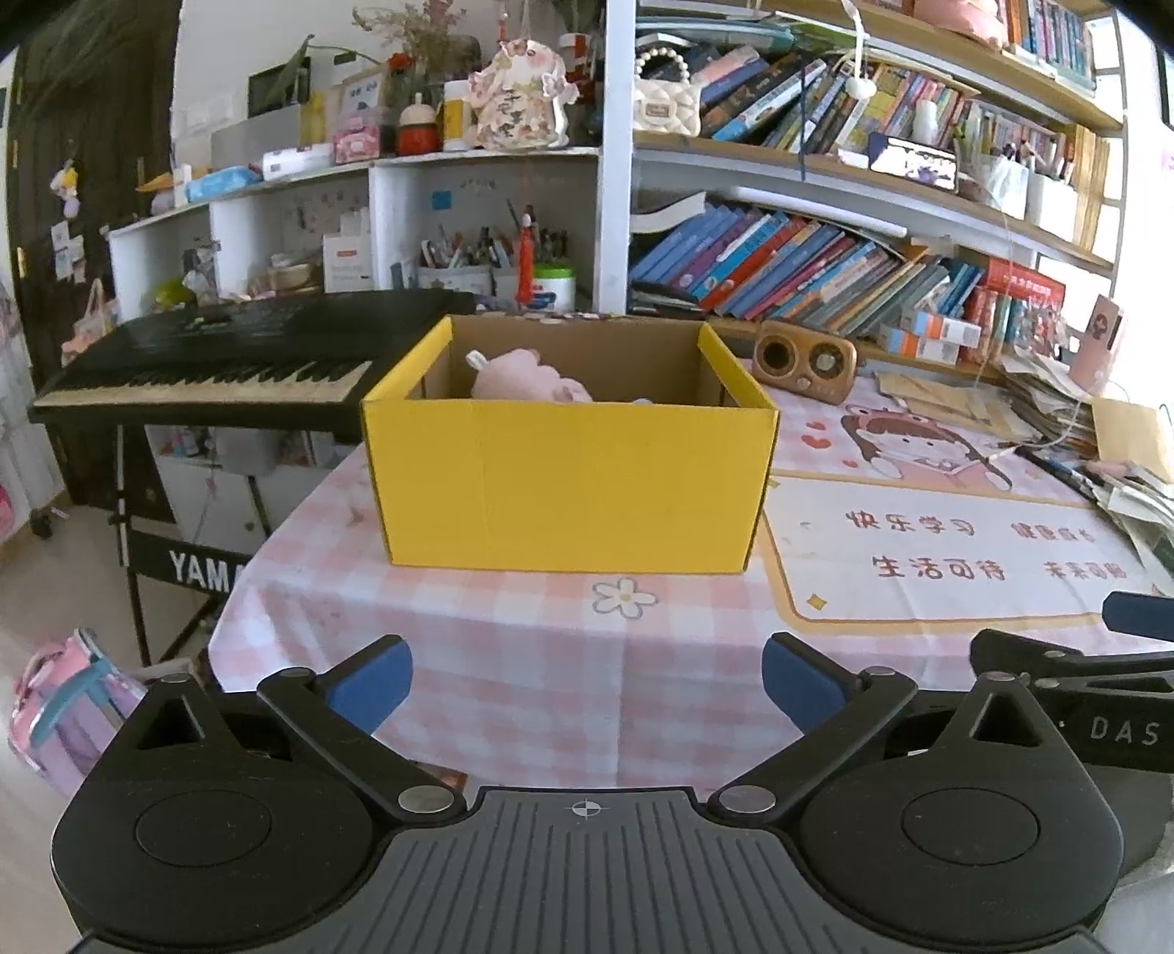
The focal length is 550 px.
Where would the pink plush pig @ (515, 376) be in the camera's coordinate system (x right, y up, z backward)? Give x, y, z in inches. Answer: (-2.4, 4.2, -17.1)
